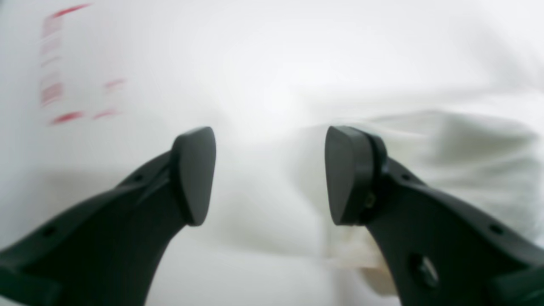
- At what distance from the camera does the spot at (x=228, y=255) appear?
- It's roughly 23 centimeters from the lens.
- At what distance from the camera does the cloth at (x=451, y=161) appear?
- It's roughly 23 centimeters from the lens.
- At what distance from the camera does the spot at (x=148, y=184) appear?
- It's roughly 7 centimeters from the lens.
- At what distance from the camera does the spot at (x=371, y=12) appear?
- It's roughly 26 centimeters from the lens.
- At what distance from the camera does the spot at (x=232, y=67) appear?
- It's roughly 26 centimeters from the lens.
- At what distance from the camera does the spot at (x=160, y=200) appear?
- It's roughly 8 centimeters from the lens.
